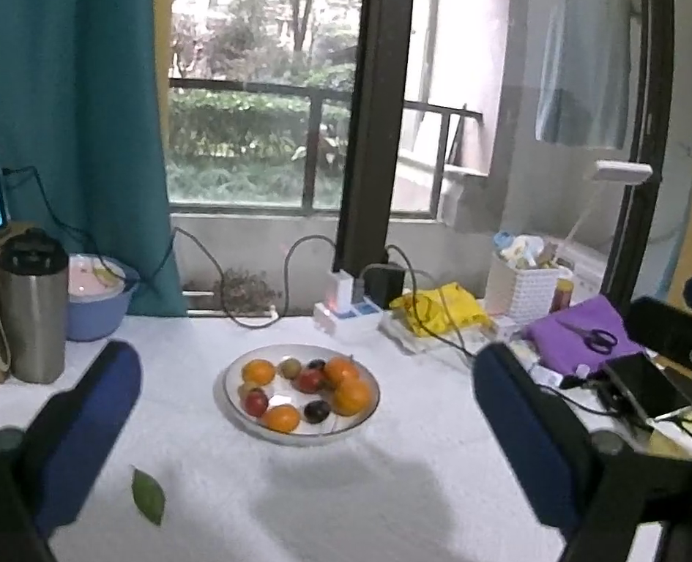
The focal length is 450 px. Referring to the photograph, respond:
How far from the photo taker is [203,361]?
1.829 feet

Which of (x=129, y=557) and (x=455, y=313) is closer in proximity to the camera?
(x=129, y=557)

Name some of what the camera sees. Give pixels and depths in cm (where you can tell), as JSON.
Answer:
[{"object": "blue bowl", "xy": [102, 291]}, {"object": "steel tumbler", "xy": [32, 315], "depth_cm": 38.7}, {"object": "white plate", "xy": [365, 416], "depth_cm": 47.5}, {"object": "green leaf", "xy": [148, 494], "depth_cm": 33.8}]

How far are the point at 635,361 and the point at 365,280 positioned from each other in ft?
1.499

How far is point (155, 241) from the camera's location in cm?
57.3

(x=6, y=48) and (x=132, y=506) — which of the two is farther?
(x=6, y=48)

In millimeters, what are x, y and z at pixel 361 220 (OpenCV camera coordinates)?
(26, -101, 753)

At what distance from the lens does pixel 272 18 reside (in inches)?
25.07

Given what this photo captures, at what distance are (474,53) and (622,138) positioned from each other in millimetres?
586

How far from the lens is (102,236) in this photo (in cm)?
57.9

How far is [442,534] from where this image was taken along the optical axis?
0.352 meters

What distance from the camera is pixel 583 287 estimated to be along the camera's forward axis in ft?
3.806

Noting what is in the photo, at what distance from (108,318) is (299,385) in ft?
0.861

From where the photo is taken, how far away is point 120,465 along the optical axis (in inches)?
14.21

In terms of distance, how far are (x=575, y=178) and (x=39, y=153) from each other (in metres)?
1.121

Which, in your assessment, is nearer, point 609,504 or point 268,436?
point 609,504

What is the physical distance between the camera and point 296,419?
17.56 inches

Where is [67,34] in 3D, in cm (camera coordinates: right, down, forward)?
(-37.3, -32.6, 45.1)
